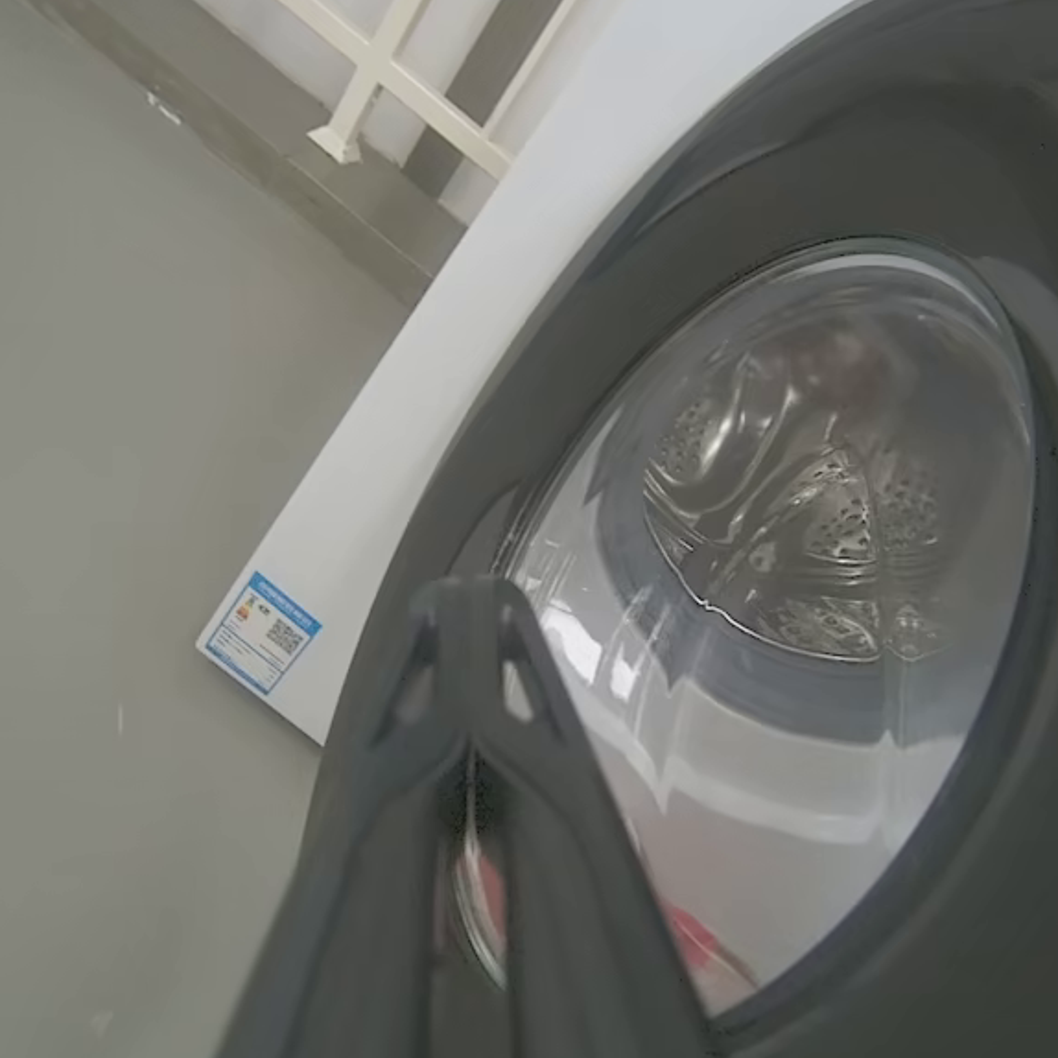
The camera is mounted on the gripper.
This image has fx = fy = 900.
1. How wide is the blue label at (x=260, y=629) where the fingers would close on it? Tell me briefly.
The width of the blue label at (x=260, y=629) is 7.4 cm.
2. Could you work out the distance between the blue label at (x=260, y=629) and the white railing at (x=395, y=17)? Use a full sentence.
The straight-line distance between the blue label at (x=260, y=629) and the white railing at (x=395, y=17) is 102.4 cm.
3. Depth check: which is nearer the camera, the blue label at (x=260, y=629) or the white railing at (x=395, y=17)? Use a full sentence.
The blue label at (x=260, y=629) and the white railing at (x=395, y=17) differ in depth, and the closer of them is the blue label.
